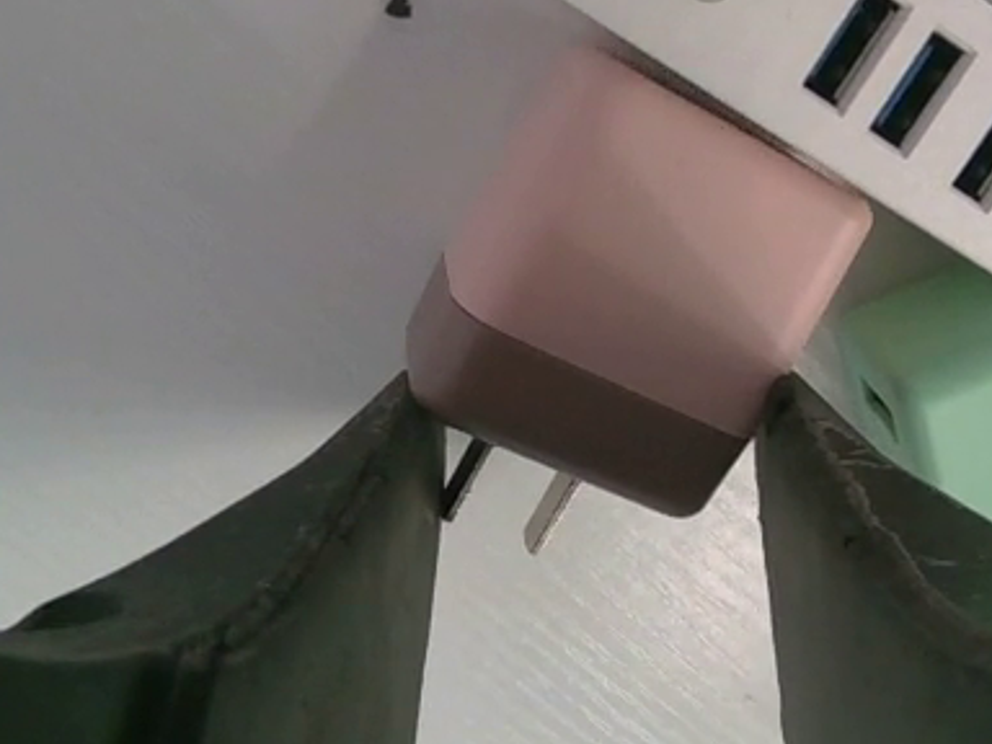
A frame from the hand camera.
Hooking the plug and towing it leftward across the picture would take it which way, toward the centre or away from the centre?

Toward the centre

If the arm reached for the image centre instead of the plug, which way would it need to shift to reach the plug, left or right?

Right

